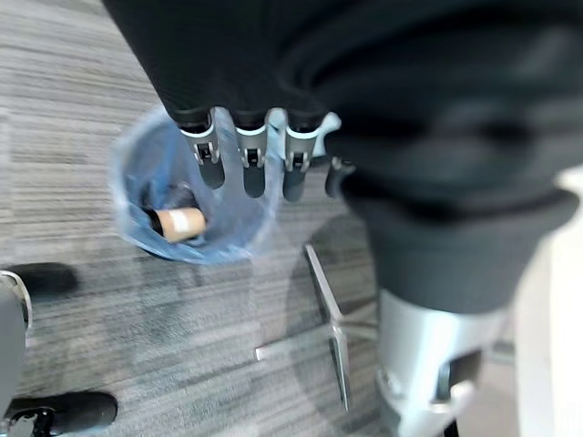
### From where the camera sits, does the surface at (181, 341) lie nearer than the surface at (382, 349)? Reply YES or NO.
NO

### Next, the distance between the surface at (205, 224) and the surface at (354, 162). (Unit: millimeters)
526

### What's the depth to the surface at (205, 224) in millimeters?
554

